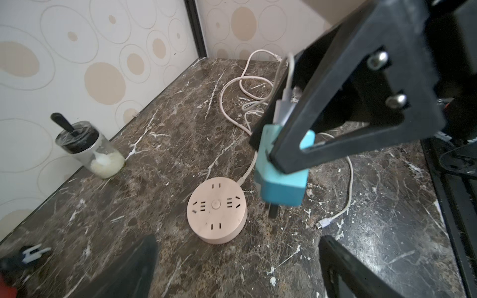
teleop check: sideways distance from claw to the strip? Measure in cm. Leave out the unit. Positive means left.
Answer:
3.3
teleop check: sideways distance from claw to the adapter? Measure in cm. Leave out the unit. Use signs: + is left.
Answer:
-2.6
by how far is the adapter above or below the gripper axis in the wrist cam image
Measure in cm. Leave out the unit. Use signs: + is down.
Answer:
-2.7
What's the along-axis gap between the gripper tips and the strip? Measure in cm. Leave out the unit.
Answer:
14.0
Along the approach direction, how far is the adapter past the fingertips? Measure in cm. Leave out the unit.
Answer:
1.5
